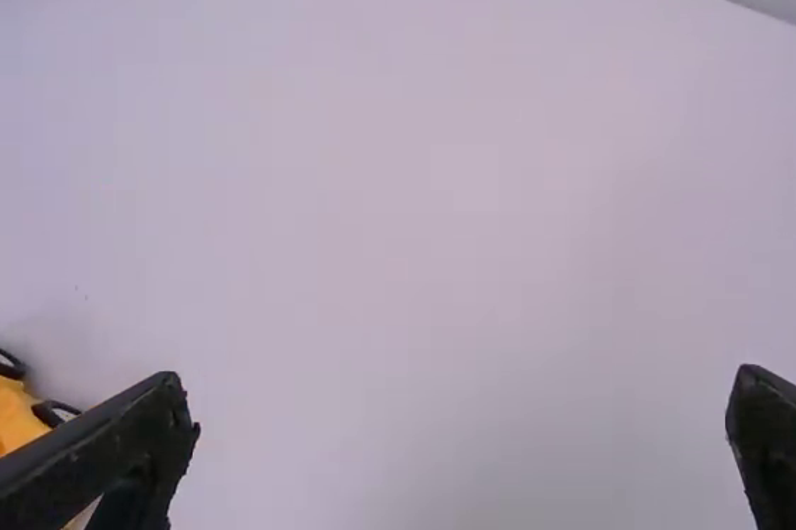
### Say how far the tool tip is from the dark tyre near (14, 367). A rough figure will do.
around 24 centimetres

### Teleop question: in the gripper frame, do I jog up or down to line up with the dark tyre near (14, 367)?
down

